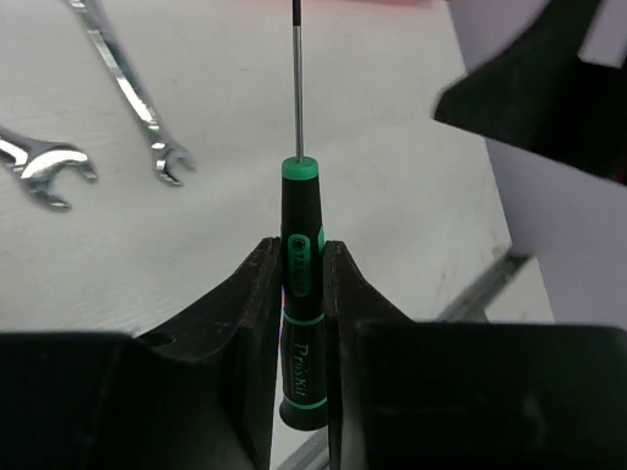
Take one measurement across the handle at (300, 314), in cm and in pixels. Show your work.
Real size: about 8.1 cm
Opposite edges: (298, 162), (303, 430)
Size in the image = sqrt((303 - 298)^2 + (430 - 162)^2) = 268 px
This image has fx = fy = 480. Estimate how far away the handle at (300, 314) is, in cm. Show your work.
Depth = focal length * real size / size in the image = 480 * 8.1 / 268 = 14.5 cm
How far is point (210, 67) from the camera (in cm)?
34.0
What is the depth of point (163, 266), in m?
0.286
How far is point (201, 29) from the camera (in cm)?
34.0
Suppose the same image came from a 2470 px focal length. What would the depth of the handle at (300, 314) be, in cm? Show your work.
Depth = focal length * real size / size in the image = 2470 * 8.1 / 268 = 74.7 cm
